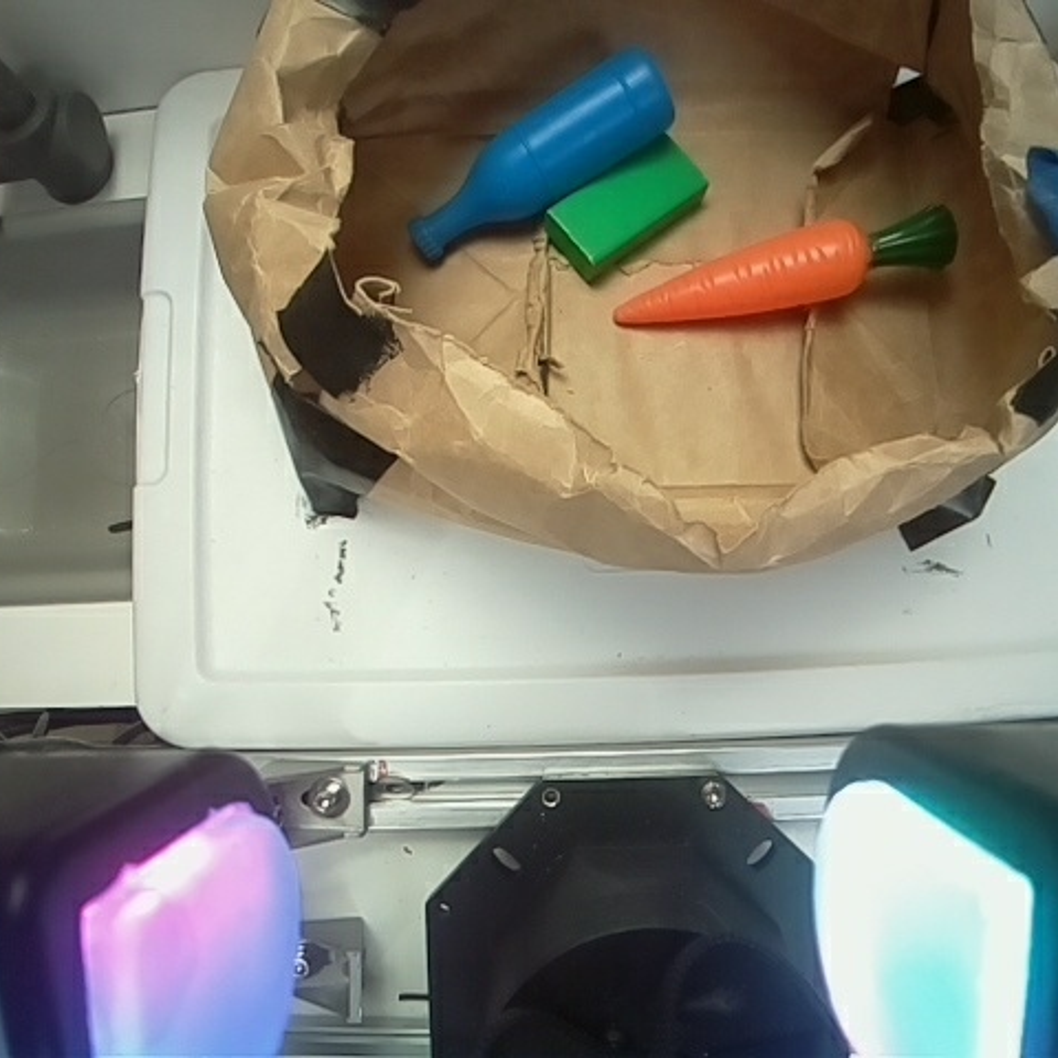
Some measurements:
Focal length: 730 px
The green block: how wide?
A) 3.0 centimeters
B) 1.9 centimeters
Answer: A
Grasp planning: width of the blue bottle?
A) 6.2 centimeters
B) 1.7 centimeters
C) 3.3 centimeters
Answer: C
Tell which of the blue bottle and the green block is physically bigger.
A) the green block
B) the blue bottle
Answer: B
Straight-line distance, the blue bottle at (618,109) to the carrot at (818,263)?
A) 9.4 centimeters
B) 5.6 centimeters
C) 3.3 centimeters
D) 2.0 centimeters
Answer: A
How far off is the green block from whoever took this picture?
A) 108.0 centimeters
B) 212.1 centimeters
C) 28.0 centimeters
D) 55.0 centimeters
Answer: C
